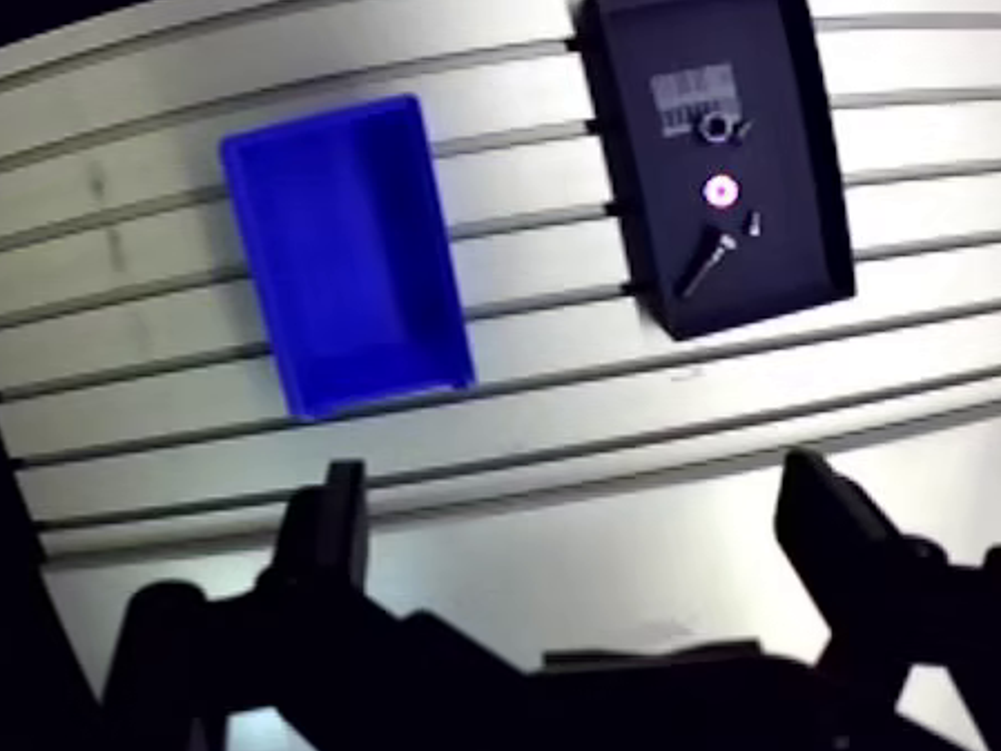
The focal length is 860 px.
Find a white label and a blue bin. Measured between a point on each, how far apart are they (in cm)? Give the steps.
White label: pixel (687, 94), depth ≈ 46.3 cm
Blue bin: pixel (342, 252), depth ≈ 49.8 cm
Gap in the image plane ≈ 22.1 cm
Depth gap = 49.8 − 46.3 = 3.5 cm
Straight-line distance = √(gap in the image plane² + depth gap²) = √(22.1² + 3.5²) = 22.4 cm
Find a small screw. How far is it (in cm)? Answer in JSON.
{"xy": [750, 226], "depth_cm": 48.4}
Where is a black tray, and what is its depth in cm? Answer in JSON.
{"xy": [788, 161], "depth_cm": 47.4}
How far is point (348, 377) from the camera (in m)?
0.50
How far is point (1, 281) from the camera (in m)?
0.51
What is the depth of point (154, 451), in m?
0.54
